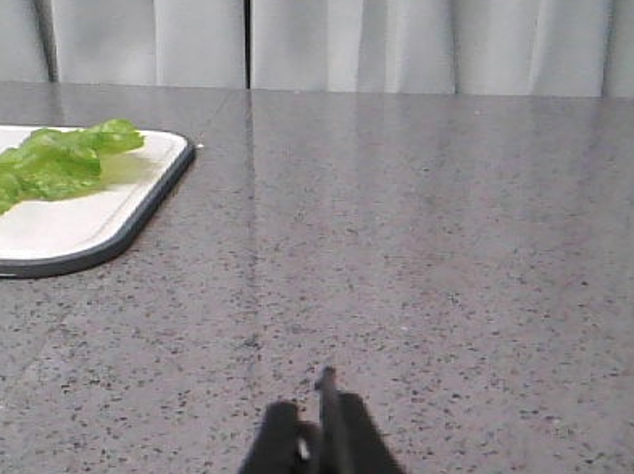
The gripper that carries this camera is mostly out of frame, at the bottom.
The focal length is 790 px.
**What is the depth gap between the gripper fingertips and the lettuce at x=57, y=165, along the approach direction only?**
Approx. 36.3 cm.

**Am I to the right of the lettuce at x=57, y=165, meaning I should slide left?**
yes

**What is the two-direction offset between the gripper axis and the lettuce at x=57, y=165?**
Left: 15.2 cm, down: 5.3 cm.

